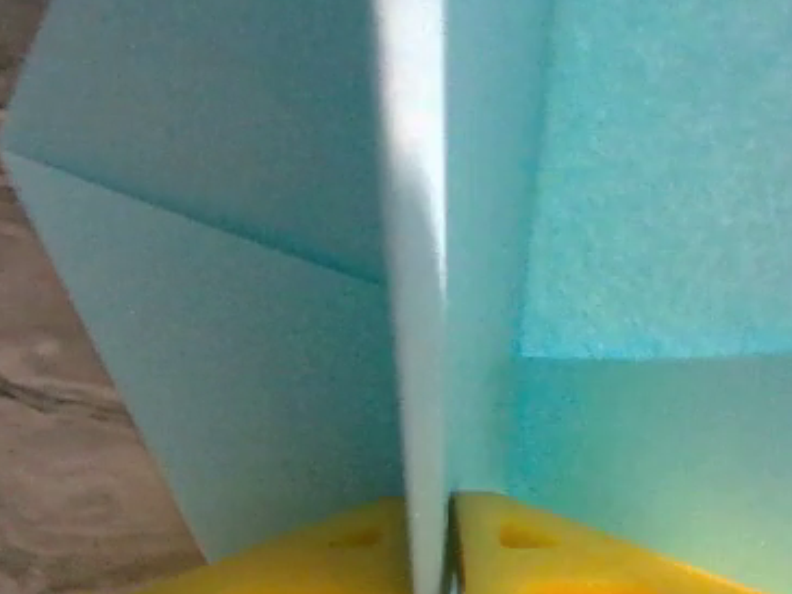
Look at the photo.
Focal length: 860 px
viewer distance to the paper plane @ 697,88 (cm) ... 9
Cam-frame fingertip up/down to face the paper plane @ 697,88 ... up
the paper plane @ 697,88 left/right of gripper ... right
